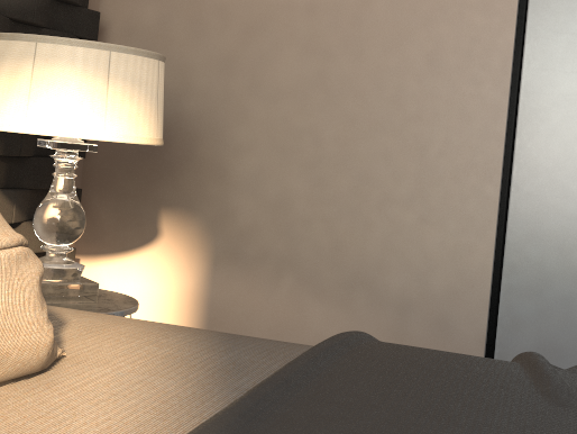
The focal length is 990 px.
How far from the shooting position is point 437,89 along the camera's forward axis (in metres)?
3.21

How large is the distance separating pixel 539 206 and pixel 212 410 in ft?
7.49

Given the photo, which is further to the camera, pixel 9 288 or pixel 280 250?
pixel 280 250

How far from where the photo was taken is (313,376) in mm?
1180

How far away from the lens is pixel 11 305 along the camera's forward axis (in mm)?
1059

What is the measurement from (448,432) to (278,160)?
242cm

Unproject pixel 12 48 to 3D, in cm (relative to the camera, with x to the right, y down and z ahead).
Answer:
(-63, -39, 233)

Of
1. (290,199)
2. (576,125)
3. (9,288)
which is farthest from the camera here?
(290,199)

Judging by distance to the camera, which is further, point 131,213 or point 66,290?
point 131,213

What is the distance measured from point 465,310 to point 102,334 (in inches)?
77.7

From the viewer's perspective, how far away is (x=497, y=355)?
3.24m

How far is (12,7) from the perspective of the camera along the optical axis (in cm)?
293

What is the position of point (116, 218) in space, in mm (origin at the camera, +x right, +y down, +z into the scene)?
(-599, 2, 3571)

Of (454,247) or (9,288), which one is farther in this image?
(454,247)

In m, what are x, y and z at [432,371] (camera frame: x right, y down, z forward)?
(0.19, 0.20, 1.28)

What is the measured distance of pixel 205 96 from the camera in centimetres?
345

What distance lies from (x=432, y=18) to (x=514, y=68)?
0.32m

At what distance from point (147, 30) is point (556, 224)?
1564mm

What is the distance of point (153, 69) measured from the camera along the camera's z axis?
2444mm

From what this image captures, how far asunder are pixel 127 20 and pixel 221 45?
37cm

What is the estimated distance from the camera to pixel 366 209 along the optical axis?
3.30 metres

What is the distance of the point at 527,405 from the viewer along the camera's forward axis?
1.15 metres

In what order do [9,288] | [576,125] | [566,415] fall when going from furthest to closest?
1. [576,125]
2. [566,415]
3. [9,288]
